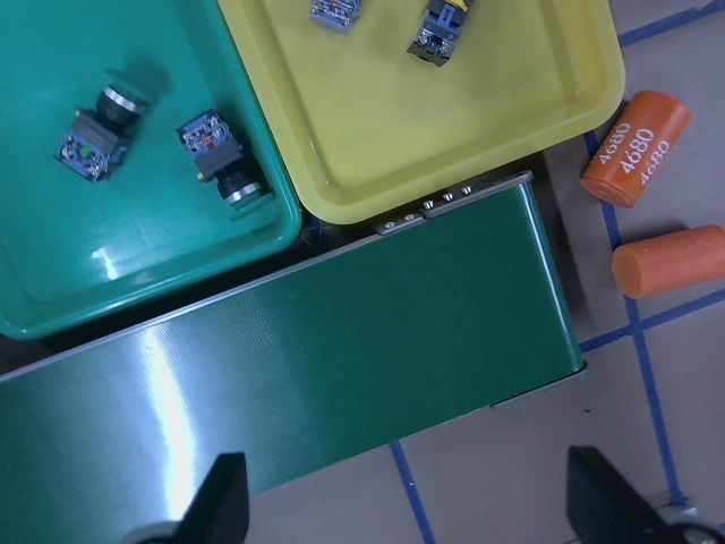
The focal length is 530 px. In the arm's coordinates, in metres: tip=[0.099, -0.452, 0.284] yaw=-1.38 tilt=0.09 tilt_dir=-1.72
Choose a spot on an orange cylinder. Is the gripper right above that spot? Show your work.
Orange cylinder: at (646, 133)
Spot straight below the gripper: (355, 311)
Offset right in the picture ≈ 0.224 m
Offset up in the picture ≈ 0.124 m
Picture right, in the arm's axes = (cos(yaw), sin(yaw)) = (cos(-1.38), sin(-1.38)) = (0.190, -0.982)
Picture up, in the arm's axes = (-sin(yaw), cos(yaw)) = (0.982, 0.190)
Move = offset right * picture right + offset up * picture up = 0.224 * (0.190, -0.982) + 0.124 * (0.982, 0.190) = (0.164, -0.196) m
Target = tip + move = (0.099, -0.452) + (0.164, -0.196) = (0.263, -0.648) m
Length of the move = sqrt(0.164^2 + (-0.196)^2) = 0.256 m
Lined up (within 0.02 m)? 0.256 >= 0.02, so no
